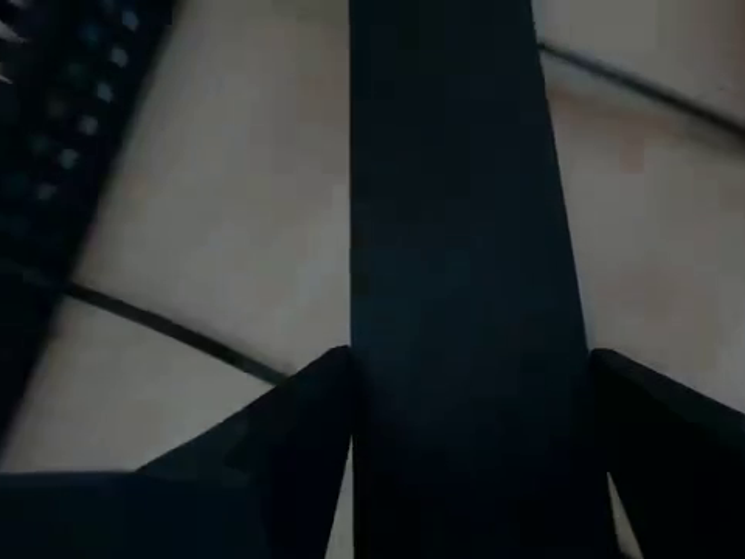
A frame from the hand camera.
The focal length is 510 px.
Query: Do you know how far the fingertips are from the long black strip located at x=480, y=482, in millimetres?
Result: 25 mm
